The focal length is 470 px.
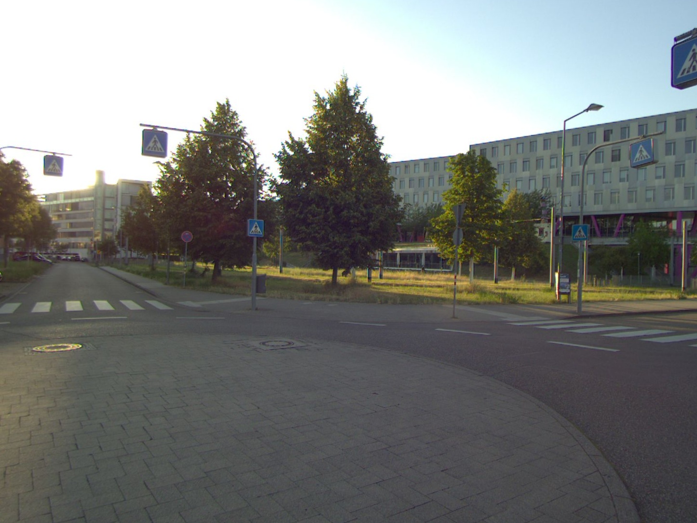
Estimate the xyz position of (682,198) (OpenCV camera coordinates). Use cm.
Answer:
(5584, -1024, 8102)

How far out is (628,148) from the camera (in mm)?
16832

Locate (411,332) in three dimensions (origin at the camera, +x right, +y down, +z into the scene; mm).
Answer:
(1509, 1652, 11608)

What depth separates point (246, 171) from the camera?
103 feet

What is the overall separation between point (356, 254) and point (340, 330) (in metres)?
11.7

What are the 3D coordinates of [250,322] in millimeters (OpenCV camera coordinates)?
(-2743, 1614, 13184)

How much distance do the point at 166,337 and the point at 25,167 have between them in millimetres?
29060

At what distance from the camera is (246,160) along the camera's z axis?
30440 millimetres

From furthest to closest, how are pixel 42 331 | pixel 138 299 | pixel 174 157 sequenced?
pixel 174 157 → pixel 138 299 → pixel 42 331

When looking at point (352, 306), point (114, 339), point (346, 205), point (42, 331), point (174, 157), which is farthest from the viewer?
point (174, 157)

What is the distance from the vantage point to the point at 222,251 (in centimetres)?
3186

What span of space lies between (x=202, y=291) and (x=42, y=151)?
892cm

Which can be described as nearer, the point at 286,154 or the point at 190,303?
the point at 190,303

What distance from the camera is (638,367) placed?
787cm

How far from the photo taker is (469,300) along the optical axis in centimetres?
2042

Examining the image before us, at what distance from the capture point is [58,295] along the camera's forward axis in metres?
19.7

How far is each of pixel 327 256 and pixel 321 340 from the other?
43.1 feet

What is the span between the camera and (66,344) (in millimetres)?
8684

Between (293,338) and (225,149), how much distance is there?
2177 centimetres

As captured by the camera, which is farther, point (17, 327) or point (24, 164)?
point (24, 164)

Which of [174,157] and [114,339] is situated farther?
[174,157]

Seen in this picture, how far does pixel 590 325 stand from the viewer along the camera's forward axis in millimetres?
13937

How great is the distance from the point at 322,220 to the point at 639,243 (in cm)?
6097
